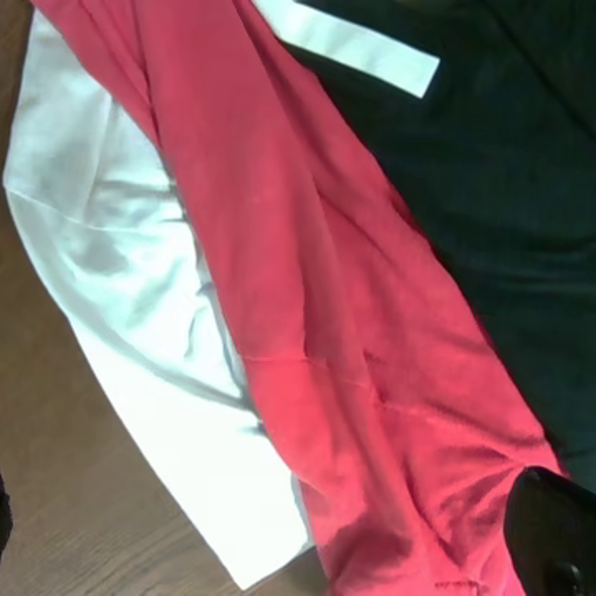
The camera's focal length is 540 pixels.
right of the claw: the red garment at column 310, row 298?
Yep.
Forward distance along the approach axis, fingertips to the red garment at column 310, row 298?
Around 5.0 in.
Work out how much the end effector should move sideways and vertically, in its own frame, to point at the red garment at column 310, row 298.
0.8 in to the right, 0.8 in down.
